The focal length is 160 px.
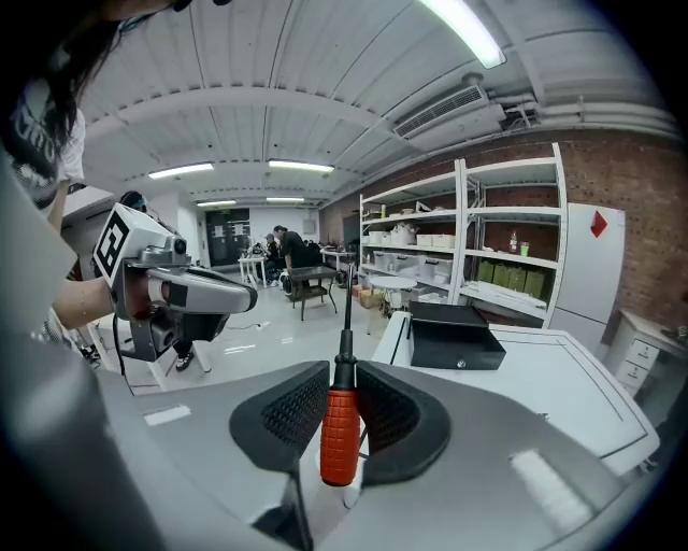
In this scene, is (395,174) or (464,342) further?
(395,174)

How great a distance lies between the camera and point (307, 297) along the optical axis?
2.300 metres

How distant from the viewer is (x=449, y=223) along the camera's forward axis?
2123 millimetres

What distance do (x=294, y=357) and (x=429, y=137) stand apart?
3289 mm

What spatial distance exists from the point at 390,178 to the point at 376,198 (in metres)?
0.937

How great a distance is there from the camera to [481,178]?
4.439ft

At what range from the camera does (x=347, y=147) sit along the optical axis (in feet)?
8.112

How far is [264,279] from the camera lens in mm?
3732

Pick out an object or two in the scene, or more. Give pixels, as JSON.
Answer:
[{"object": "screwdriver", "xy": [339, 436]}]

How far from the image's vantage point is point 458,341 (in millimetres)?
435

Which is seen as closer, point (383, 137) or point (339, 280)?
point (383, 137)

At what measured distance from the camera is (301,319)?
7.437ft

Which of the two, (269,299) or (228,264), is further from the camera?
(228,264)

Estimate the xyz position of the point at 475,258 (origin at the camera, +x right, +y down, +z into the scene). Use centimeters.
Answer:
(179.4, -27.4, 183.0)

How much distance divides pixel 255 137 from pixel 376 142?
2.134 m

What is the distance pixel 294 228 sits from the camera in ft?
18.391

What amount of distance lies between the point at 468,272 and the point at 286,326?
8.590 ft

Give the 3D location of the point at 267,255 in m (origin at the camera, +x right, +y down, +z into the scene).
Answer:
(-1.989, -0.614, 3.997)
